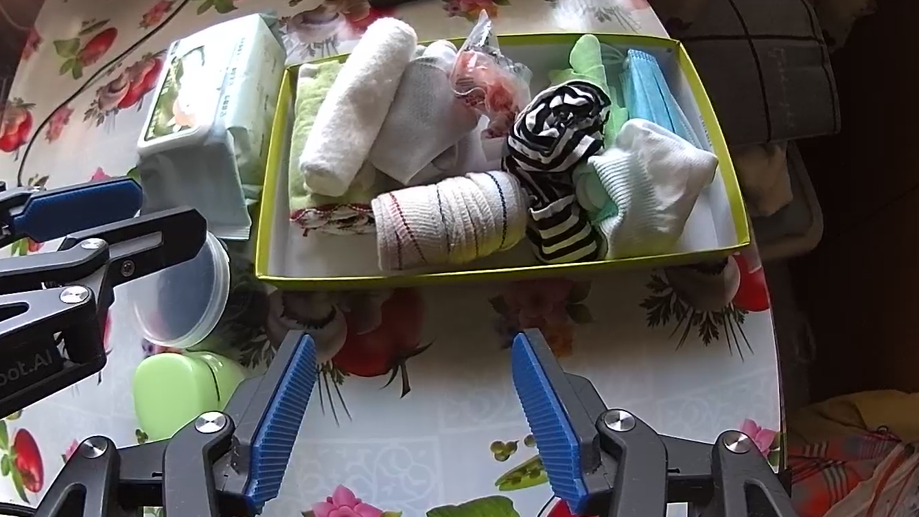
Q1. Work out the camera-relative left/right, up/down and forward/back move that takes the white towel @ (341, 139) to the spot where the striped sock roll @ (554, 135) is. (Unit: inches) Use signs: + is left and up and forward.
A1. [-4.1, 0.1, -0.2]

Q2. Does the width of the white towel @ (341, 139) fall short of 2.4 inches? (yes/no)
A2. yes

